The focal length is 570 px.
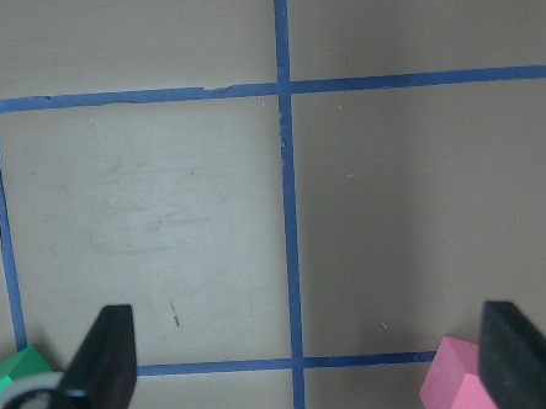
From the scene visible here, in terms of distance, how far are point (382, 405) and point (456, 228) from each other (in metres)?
0.172

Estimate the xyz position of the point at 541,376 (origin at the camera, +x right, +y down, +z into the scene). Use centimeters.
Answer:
(5.2, 3.3, 11.3)

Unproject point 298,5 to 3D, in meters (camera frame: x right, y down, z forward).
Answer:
(0.020, -0.156, 0.441)

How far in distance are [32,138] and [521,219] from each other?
0.409 metres

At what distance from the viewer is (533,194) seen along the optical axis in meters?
0.472

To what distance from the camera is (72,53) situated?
448 millimetres

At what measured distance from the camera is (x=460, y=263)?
0.486 metres

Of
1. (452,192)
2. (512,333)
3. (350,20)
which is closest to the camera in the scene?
(512,333)

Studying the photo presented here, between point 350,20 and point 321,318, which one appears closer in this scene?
point 350,20

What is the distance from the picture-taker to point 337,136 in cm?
46.4

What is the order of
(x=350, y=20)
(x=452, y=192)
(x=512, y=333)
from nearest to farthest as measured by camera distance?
1. (x=512, y=333)
2. (x=350, y=20)
3. (x=452, y=192)

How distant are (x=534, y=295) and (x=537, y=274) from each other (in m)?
0.018

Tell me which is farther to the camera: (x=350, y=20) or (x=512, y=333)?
(x=350, y=20)

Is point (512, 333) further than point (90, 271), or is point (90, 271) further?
point (90, 271)

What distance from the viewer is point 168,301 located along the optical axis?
0.496 metres

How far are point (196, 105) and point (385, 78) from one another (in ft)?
0.503

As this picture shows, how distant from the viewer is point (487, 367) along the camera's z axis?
0.138 m

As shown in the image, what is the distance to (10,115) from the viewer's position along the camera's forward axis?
0.459m

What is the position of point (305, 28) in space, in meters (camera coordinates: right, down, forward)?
(0.025, -0.139, 0.445)

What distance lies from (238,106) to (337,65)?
0.280ft

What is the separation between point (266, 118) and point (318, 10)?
0.310 ft

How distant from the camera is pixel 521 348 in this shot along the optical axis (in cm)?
12.2

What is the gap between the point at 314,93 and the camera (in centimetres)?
45.6
